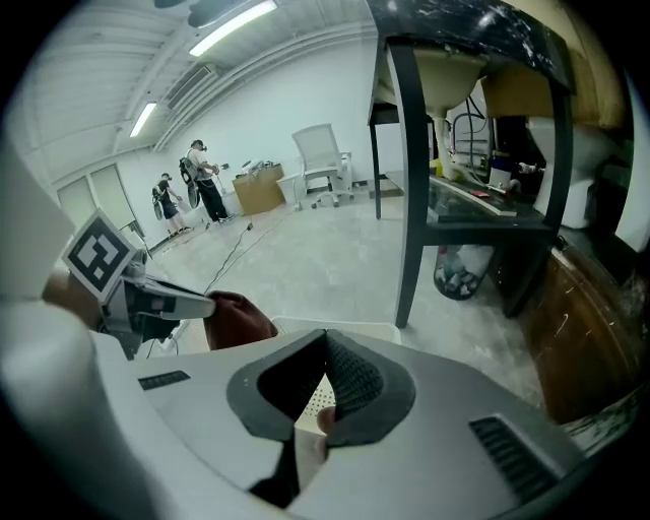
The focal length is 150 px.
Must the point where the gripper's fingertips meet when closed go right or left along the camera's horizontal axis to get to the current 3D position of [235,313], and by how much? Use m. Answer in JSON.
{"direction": "left", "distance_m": 0.125}

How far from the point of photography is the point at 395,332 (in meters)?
0.327

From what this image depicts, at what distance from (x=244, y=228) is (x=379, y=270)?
180.2 centimetres

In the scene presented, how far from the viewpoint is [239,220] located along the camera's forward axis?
2.330 meters

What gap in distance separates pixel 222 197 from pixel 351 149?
98.18 inches

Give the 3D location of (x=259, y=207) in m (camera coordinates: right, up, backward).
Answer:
(-1.092, 0.760, -2.359)

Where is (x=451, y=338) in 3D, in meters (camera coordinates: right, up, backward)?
(0.406, -0.275, -0.380)

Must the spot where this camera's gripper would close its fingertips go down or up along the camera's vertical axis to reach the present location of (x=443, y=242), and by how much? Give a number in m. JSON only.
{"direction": "up", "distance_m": 0.077}

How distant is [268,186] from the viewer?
7.644 ft

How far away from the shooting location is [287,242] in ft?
3.943

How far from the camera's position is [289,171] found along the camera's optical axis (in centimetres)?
259.6

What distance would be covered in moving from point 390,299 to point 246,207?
2.636 meters

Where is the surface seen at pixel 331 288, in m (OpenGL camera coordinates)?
(0.025, -0.159, -0.686)

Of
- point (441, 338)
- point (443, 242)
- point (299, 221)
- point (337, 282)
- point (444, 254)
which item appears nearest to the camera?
point (443, 242)

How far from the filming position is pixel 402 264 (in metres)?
0.343

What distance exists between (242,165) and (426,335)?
380.6cm

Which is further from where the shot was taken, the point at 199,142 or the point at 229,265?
the point at 199,142

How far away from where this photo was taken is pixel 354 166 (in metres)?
2.426

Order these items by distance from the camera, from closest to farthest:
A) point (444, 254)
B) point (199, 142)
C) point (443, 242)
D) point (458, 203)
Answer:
point (443, 242)
point (458, 203)
point (444, 254)
point (199, 142)

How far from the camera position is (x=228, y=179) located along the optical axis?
118.10 inches

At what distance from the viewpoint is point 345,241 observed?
1.020 m

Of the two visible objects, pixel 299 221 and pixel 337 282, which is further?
pixel 299 221

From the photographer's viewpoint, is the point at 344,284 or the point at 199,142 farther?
the point at 199,142

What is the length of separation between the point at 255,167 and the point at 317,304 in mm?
2479

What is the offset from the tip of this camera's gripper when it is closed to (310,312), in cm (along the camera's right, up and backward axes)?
(-5.7, -18.5, -49.6)

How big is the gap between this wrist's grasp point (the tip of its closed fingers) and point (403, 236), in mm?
288

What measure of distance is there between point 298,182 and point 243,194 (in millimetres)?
933
